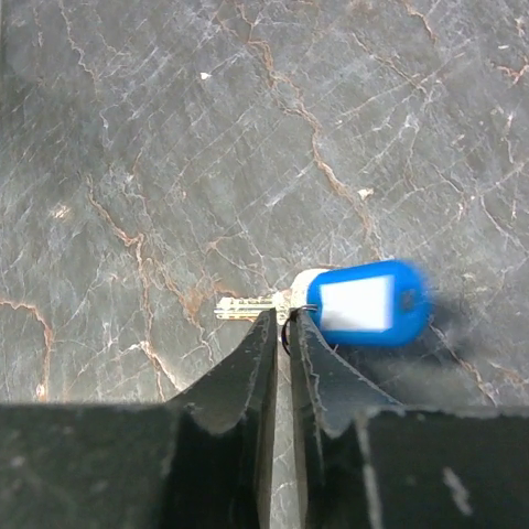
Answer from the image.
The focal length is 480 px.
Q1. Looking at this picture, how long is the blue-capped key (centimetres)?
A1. 3.2 cm or so.

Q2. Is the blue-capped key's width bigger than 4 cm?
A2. Nope

